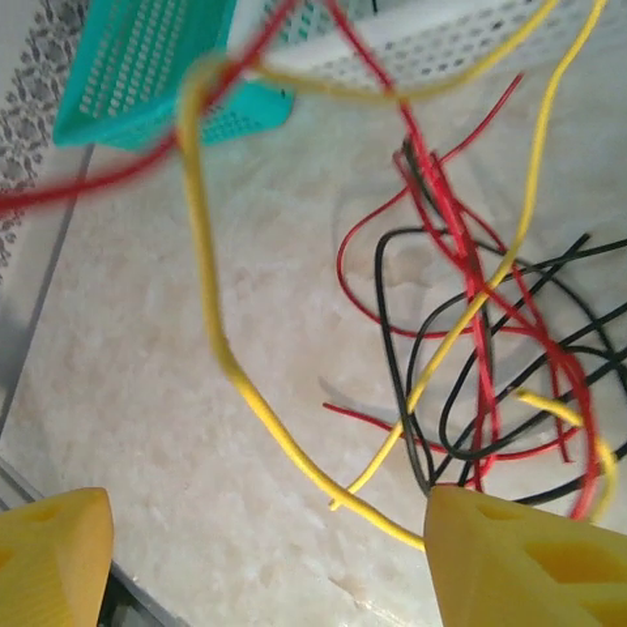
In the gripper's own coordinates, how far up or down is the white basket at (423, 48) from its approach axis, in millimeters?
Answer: Up: 84 mm.
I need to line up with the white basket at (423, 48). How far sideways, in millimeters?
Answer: Right: 84 mm.
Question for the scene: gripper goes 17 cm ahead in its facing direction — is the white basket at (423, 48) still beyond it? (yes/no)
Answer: Yes.
